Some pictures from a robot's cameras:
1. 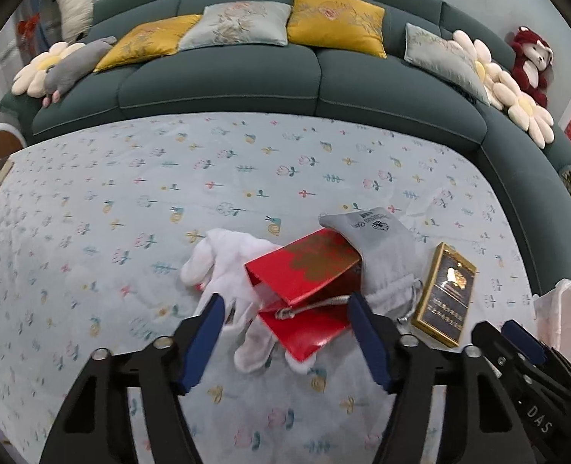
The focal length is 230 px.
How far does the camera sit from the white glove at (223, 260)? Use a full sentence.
From the viewpoint of this photo, the white glove at (223, 260) is 7 inches away.
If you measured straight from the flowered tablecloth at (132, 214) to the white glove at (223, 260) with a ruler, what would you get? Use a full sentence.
The distance from the flowered tablecloth at (132, 214) to the white glove at (223, 260) is 5 inches.
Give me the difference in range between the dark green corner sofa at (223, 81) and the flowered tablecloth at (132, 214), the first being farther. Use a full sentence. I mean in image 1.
Depth-wise, the dark green corner sofa at (223, 81) exceeds the flowered tablecloth at (132, 214) by 15 inches.
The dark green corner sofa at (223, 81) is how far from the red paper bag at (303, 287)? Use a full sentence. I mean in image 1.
The segment joining the red paper bag at (303, 287) and the dark green corner sofa at (223, 81) has a length of 27 inches.
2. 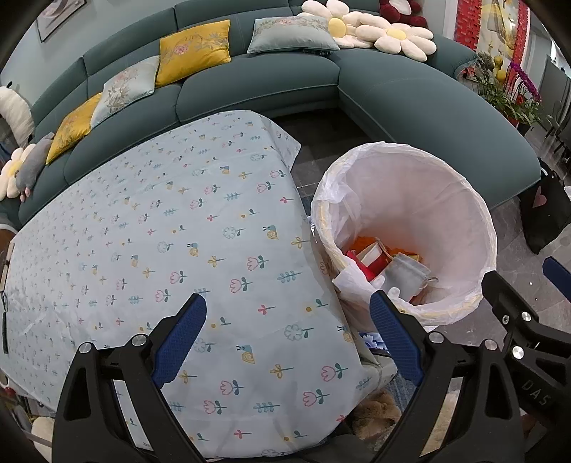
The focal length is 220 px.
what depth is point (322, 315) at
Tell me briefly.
Point (322, 315) lies at roughly 8 inches from the camera.
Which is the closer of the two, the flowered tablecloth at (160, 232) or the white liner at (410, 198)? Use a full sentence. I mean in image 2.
Checking the flowered tablecloth at (160, 232) against the white liner at (410, 198), the one with less depth is the flowered tablecloth.
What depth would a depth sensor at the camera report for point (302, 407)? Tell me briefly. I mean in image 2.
The range from the camera to point (302, 407) is 6 inches.
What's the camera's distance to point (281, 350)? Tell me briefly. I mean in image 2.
The range from the camera to point (281, 350) is 7 inches.
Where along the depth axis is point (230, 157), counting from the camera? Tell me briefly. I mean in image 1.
The z-distance from the camera to point (230, 157) is 10 inches.
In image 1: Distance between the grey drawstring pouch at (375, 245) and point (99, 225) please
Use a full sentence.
The 3D distance between the grey drawstring pouch at (375, 245) and point (99, 225) comes to 11 inches.
